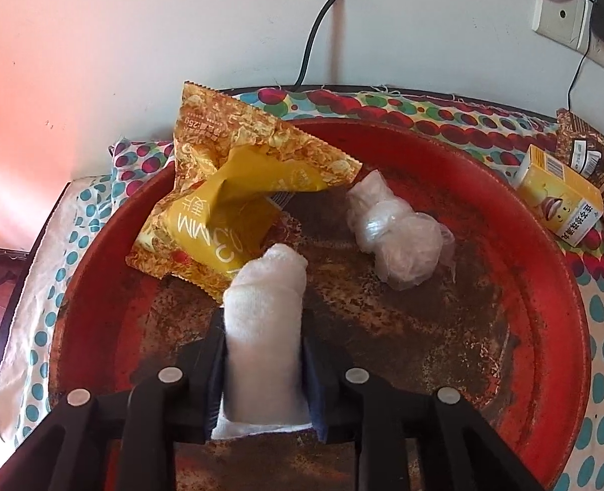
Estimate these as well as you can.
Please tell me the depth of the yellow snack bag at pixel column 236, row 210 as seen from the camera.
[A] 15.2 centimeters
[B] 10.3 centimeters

[A]

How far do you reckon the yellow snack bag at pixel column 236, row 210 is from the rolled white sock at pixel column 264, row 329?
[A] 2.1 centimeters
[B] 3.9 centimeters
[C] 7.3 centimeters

[C]

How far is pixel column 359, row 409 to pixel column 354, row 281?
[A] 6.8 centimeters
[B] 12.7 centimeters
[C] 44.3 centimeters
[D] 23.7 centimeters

[B]

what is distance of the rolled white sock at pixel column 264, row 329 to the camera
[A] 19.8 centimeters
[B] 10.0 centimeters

[B]

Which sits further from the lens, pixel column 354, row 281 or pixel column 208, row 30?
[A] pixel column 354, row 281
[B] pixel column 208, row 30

[B]

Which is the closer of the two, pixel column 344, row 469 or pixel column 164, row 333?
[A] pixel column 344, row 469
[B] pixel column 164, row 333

[A]

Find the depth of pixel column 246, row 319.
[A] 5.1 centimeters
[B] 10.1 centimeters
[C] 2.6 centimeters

[B]

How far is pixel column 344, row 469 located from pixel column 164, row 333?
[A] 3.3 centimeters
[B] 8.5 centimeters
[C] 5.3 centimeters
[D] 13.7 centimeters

[D]

